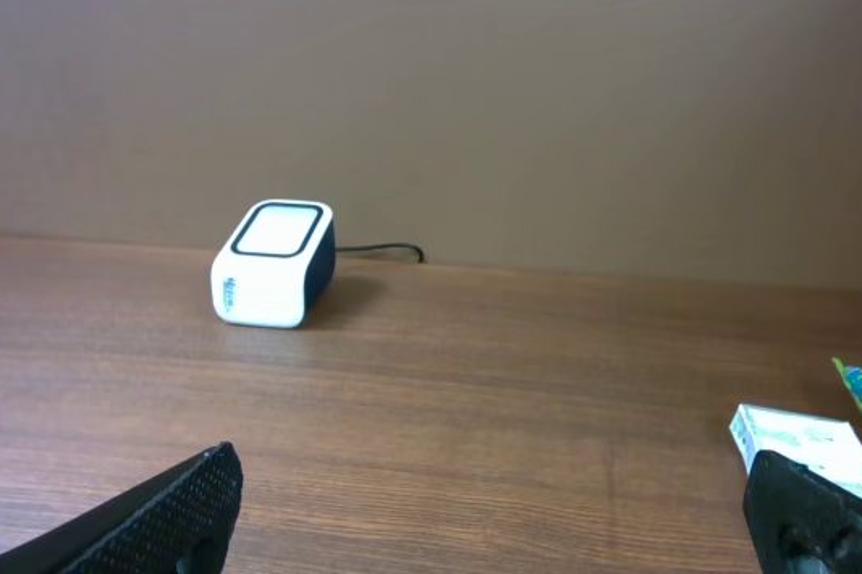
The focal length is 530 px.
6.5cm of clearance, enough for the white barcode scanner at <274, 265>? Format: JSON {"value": false}
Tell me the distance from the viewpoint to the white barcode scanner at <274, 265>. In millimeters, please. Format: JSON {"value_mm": 477}
